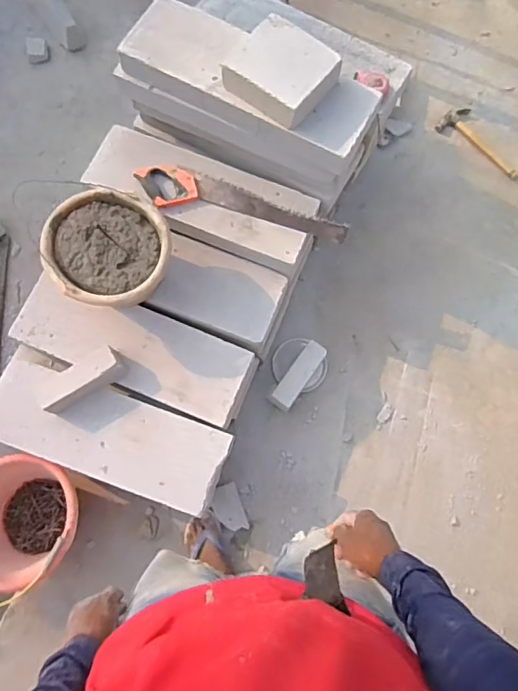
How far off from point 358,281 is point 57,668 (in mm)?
1203

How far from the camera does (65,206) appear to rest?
1.191 metres

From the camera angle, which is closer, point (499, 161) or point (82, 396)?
point (82, 396)

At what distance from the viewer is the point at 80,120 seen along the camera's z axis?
5.258ft

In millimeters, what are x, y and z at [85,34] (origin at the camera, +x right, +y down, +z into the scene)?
(-587, -1048, 1699)

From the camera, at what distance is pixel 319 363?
1429 mm

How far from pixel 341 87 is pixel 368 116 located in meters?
0.090

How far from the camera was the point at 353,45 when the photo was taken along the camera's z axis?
1.308 metres

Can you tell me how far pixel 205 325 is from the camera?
1334mm

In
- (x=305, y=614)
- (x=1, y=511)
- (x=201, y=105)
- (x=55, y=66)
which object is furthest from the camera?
(x=55, y=66)

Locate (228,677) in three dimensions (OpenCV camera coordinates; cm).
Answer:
(-2.1, 22.2, 37.1)

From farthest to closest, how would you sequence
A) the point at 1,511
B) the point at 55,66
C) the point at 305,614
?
the point at 55,66, the point at 1,511, the point at 305,614

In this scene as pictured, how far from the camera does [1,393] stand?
1.293 meters

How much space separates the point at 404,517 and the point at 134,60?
1311 millimetres

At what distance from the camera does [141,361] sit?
129.3 centimetres

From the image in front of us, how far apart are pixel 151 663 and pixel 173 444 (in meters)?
0.821

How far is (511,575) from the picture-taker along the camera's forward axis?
55.18 inches

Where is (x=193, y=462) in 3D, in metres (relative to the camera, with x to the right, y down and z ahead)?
(-0.151, 0.270, 1.246)

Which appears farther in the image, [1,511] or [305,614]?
[1,511]

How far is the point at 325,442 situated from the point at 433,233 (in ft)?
2.303

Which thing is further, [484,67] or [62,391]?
[484,67]

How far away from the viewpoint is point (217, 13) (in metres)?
1.332

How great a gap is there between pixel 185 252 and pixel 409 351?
0.695 meters
